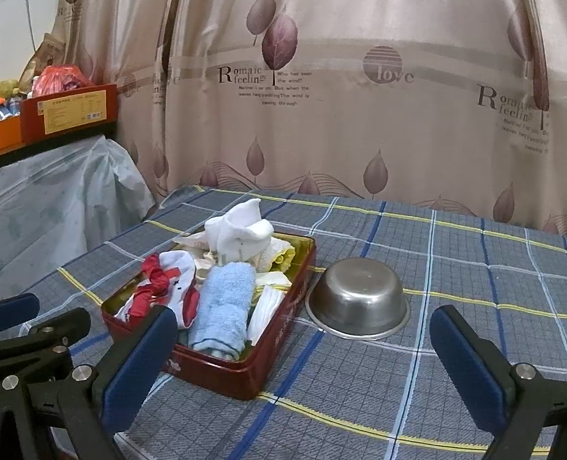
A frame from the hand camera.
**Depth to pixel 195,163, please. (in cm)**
74.5 cm

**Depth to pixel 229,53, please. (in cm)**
61.7 cm

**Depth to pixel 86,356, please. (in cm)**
25.1 cm

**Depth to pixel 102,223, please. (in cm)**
84.5 cm

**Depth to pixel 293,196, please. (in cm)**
66.6 cm

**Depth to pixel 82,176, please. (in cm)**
76.3 cm

